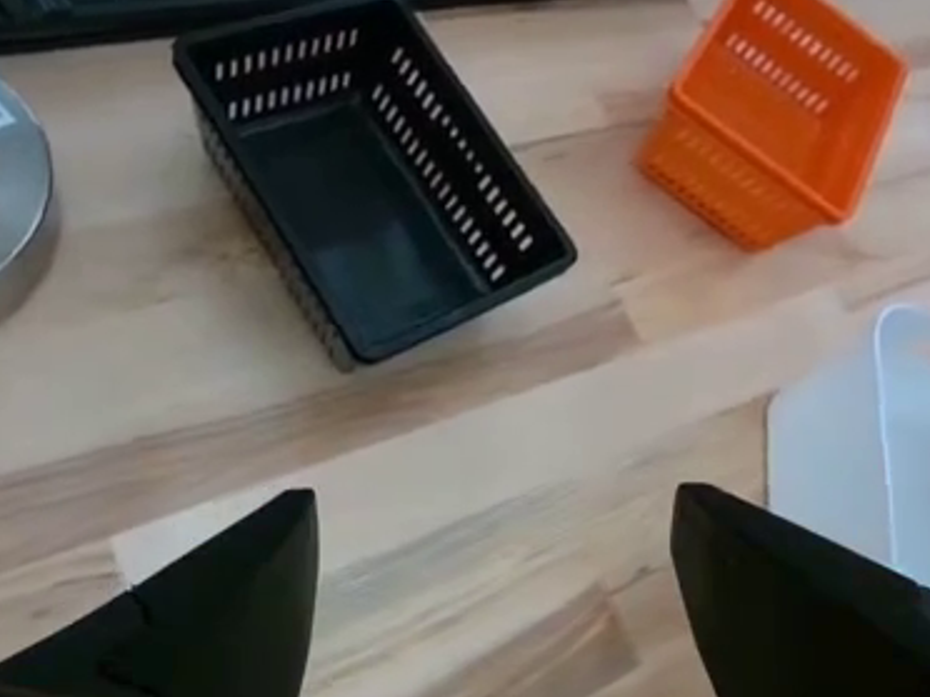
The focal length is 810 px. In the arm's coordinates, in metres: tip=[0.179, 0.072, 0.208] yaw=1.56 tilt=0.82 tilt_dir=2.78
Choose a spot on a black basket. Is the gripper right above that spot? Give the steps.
Black basket: pixel (403, 223)
Going straight down, the gripper lands at: (245, 658)
Gap right in the picture ≈ 0.058 m
Gap up in the picture ≈ 0.202 m
Picture right, in the arm's axes = (cos(yaw), sin(yaw)) = (cos(1.56), sin(1.56)) = (0.011, 1.000)
Picture up, in the arm's axes = (-sin(yaw), cos(yaw)) = (-1.000, 0.011)
Move = gap right · picture right + gap up · picture up = 0.058 · (0.011, 1.000) + 0.202 · (-1.000, 0.011) = (-0.201, 0.060) m
Goal = tip + move = (0.179, 0.072) + (-0.201, 0.060) = (-0.022, 0.132) m
Distance to move = √((-0.201)² + 0.060²) = 0.210 m
Lined up (within 0.02 m)? 0.210 ≥ 0.02, so no
